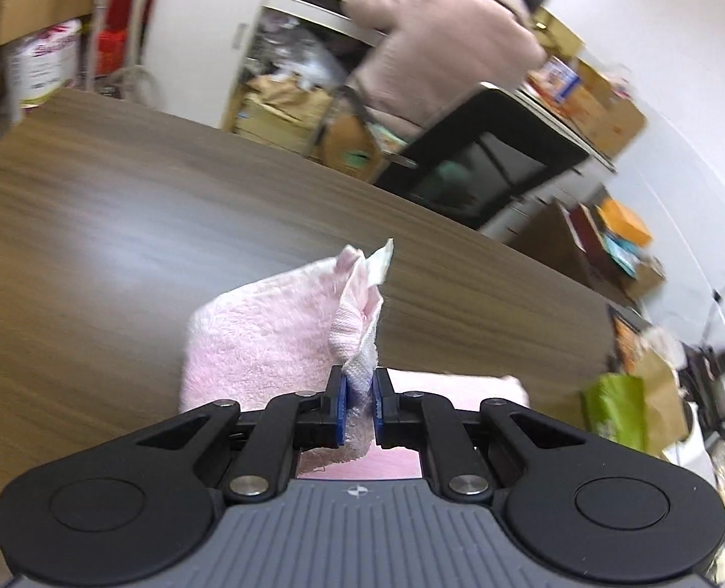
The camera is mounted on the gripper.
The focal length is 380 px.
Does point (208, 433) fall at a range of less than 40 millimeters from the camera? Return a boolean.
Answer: false
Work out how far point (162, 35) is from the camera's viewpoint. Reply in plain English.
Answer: It's about 984 millimeters away.
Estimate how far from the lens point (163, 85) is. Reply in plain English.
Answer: I'd say 1151 millimeters.
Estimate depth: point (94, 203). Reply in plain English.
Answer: The depth is 269 millimeters.
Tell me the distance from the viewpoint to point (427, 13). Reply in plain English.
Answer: Approximately 676 millimeters.
